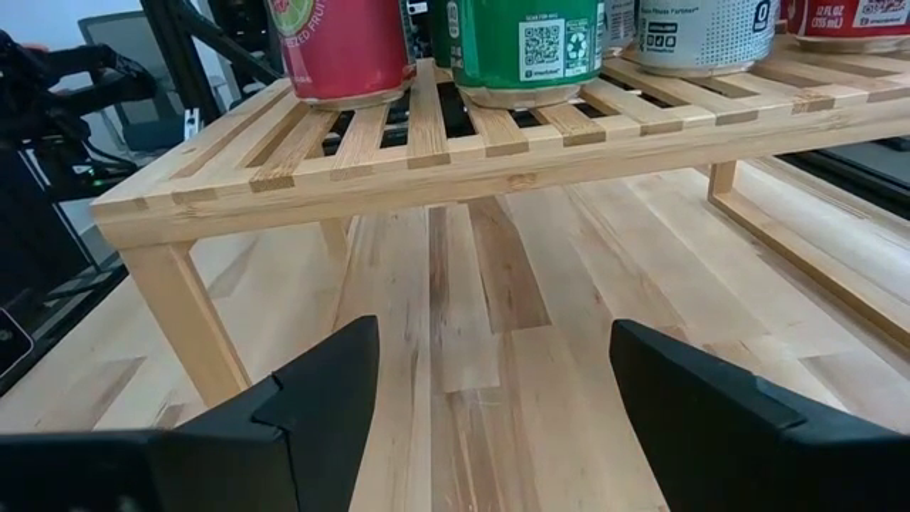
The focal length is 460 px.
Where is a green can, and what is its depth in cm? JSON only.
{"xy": [526, 49], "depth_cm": 17.6}
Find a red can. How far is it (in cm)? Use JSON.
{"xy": [349, 63], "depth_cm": 21.6}
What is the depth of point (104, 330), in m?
0.393
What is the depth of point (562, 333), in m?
0.323
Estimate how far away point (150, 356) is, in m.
0.358
